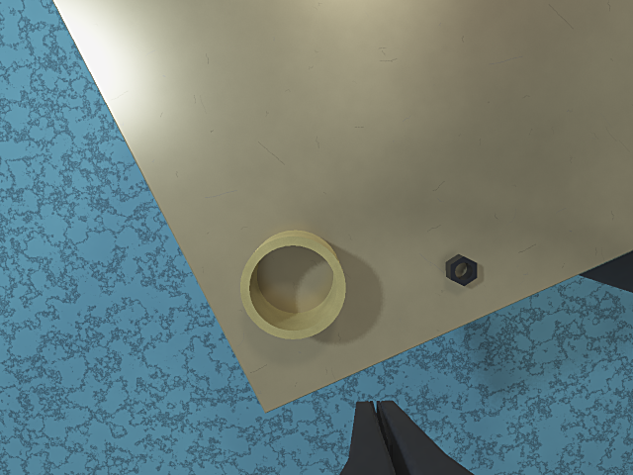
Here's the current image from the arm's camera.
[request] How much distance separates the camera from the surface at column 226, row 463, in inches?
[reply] 55.6
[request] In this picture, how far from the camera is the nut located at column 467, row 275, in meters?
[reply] 0.376
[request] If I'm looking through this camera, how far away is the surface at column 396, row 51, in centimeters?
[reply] 35.5
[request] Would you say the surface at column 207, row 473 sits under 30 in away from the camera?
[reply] no
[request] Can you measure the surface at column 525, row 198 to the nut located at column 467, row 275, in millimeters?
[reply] 94
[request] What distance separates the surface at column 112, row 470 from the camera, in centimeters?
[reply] 140.8
